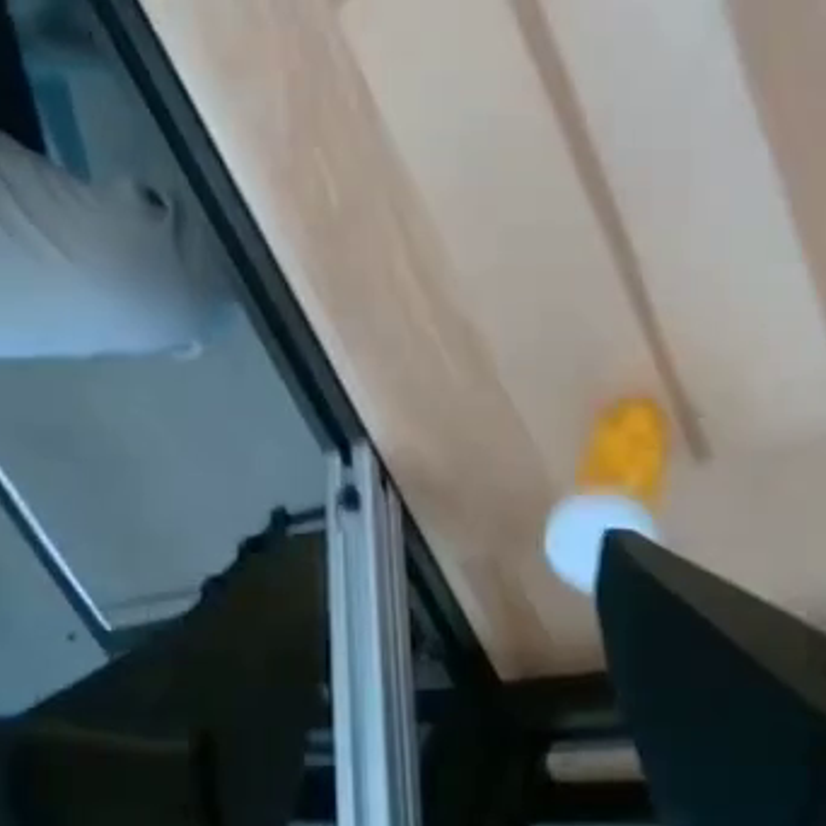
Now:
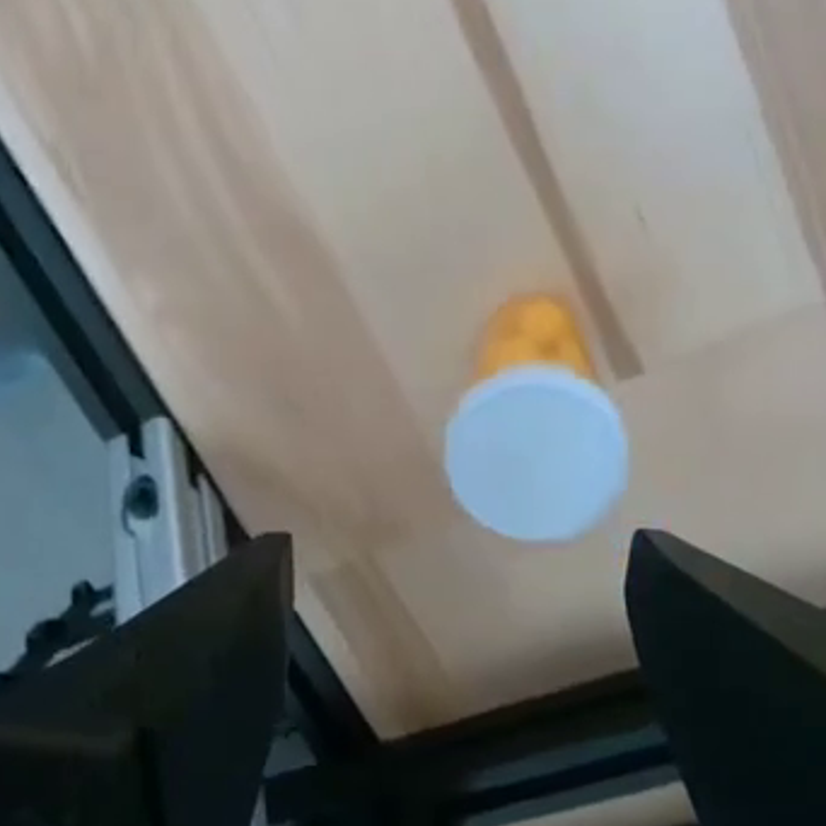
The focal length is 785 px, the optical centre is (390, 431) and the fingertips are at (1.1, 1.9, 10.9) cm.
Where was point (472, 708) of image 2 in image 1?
[571, 669]
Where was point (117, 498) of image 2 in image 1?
[332, 494]
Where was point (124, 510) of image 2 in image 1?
[337, 505]
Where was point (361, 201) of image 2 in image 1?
[515, 318]
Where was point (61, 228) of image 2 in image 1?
[289, 279]
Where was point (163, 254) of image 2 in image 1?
[377, 341]
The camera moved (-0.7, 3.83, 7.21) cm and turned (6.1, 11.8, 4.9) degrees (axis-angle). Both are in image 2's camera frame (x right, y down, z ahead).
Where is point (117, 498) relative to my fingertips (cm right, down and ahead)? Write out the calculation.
Same point in image 1: (332, 494)
Lens distortion: small
Corrected for the turn = (332, 494) rotated by (-6.1, -11.8, -4.9) degrees = (172, 596)
Shift in y = 596 − 498 = 98 px
Pixels from centre = 596 − 431 = 165 px
Depth = (focal length × move down − pixels from centre × move ahead) / shift = (785 × 3.83 − 165 × 7.21) / 98 = (3006.55 − 1189.65) / 98 = 1816.9 / 98 = 18.5 cm
Right of the camera = (x − centre x) × depth / focal length = (117 − 390) × 18.5 / 785 = -6.4 cm
Down from the camera = (y − centre y) × depth / focal length = (498 − 431) × 18.5 / 785 = 1.6 cm
From the fingertips = (right, down, depth) − fingertips = (-6.4, 1.6, 18.5) − (1.1, 1.9, 10.9) = (-7.5, -0.3, 7.6) cm
Would closing now pinch that exact spot? no
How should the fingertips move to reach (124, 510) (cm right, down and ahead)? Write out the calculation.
Same point in image 1: (337, 505)
Lens distortion: small
Corrected for the turn = (337, 505) rotated by (-6.1, -11.8, -4.9) degrees = (178, 607)
Shift in y = 607 − 510 = 97 px
Pixels from centre = 607 − 431 = 176 px
Depth = (focal length × move down − pixels from centre × move ahead) / shift = (785 × 3.83 − 176 × 7.21) / 97 = (3006.55 − 1268.96) / 97 = 1737.59 / 97 = 17.9 cm
Right of the camera = (x − centre x) × depth / focal length = (124 − 390) × 17.9 / 785 = -6.1 cm
Down from the camera = (y − centre y) × depth / focal length = (510 − 431) × 17.9 / 785 = 1.8 cm
From the fingertips = (right, down, depth) − fingertips = (-6.1, 1.8, 17.9) − (1.1, 1.9, 10.9) = (-7.2, -0.1, 7.0) cm
Would closing now pinch that exact spot? no
